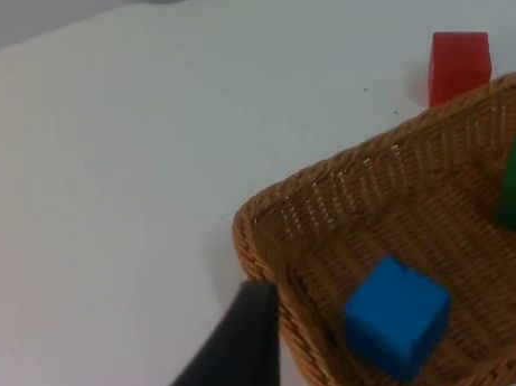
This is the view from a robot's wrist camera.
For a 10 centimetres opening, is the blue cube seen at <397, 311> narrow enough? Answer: yep
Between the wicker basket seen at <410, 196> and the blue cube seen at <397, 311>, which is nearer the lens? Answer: The blue cube sits closer.
